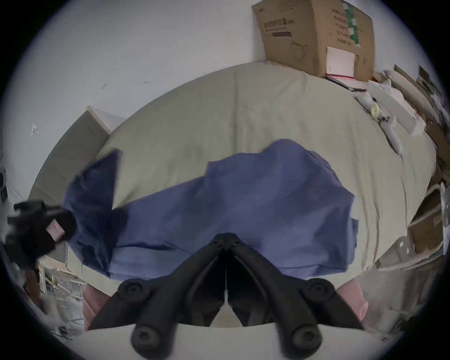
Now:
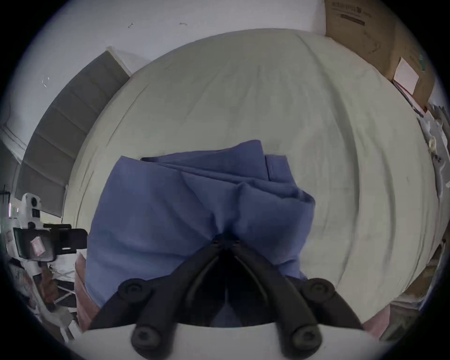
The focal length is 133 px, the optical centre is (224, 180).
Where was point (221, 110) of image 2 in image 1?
[159, 169]
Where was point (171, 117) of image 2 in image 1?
[135, 177]
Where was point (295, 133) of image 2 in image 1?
[193, 173]
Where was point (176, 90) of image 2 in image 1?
[138, 156]
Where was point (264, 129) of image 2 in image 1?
[177, 176]
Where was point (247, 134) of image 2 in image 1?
[169, 182]
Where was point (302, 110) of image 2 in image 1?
[202, 155]
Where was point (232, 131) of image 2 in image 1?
[163, 181]
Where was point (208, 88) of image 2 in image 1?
[155, 153]
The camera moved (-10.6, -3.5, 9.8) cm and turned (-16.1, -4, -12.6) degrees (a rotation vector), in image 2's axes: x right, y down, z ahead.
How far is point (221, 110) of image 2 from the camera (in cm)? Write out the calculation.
Same point in image 1: (159, 169)
Lens distortion: too large to triangulate
Depth ≈ 16.6 cm
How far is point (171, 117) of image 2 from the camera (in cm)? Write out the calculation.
Same point in image 1: (135, 177)
Lens distortion: too large to triangulate
Depth ≈ 19.2 cm
